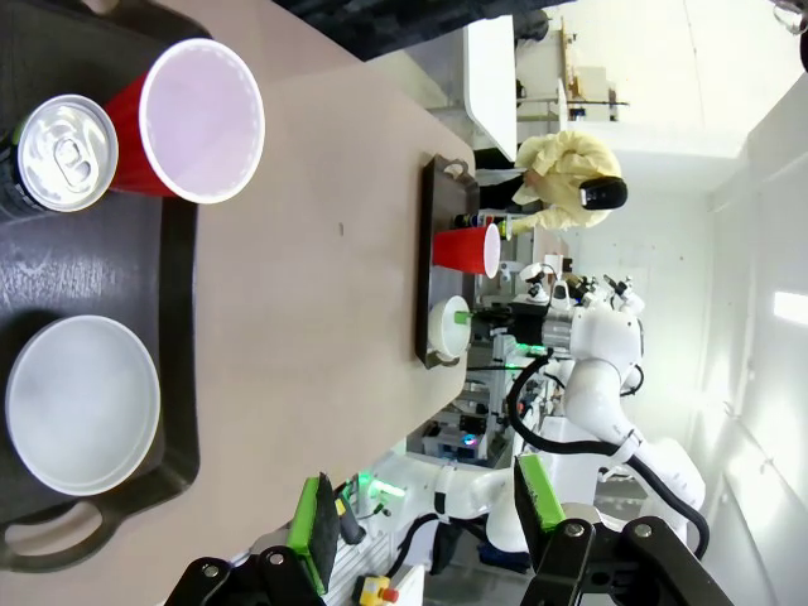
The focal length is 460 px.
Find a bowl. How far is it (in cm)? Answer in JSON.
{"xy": [82, 394], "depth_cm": 26.8}
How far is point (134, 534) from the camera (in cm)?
30.7
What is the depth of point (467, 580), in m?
3.495
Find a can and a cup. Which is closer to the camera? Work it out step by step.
Can: at (59, 152), depth ≈ 14.8 cm
Cup: at (470, 249), depth ≈ 79.5 cm
Comparison: 14.8 < 79.5
Closer: can
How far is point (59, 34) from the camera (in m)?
0.207
